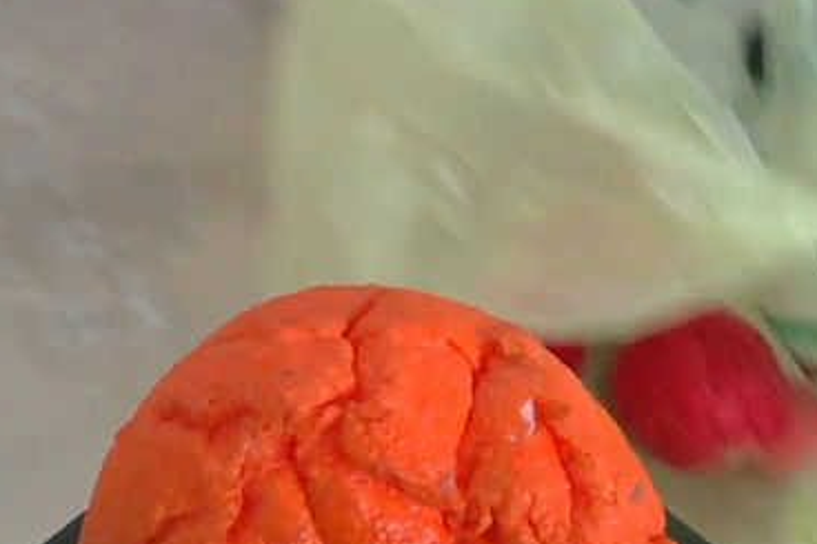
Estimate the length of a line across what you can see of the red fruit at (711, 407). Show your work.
Real size ≈ 6.2 cm
Edges: (658, 459), (773, 348)
Apparent size = √((773 − 658)² + (459 − 348)²) = 160 px
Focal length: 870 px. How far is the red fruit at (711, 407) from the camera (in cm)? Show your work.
Distance = focal length × real size / apparent size = 870 × 6.2 / 160 = 33.7 cm
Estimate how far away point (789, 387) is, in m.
0.330
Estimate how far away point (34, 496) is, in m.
0.262
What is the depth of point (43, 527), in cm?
25.8
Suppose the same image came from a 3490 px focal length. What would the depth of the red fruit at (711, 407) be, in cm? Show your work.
Distance = focal length × real size / apparent size = 3490 × 6.2 / 160 = 135.2 cm
